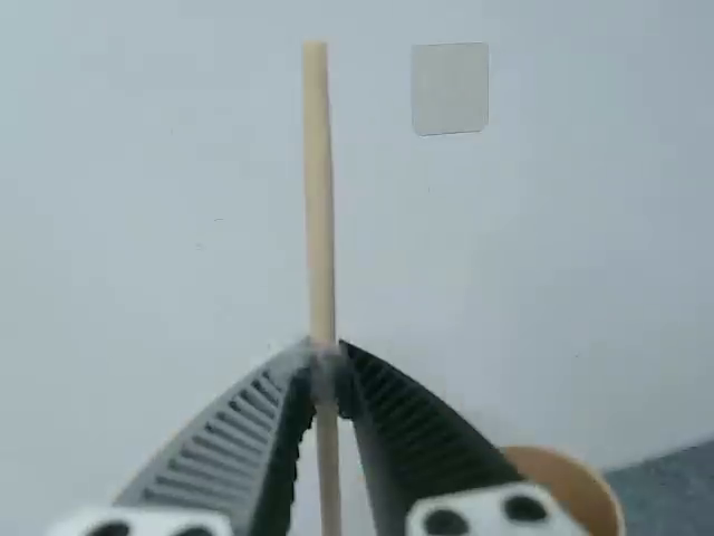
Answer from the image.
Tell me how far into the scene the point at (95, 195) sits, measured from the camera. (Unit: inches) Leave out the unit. 12.7
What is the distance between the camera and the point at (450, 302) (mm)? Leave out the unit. 410
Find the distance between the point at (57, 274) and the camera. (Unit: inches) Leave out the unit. 12.9
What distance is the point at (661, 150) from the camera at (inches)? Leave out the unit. 16.8
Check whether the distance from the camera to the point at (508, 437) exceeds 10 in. yes
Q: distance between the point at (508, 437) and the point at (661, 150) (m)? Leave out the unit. 0.280
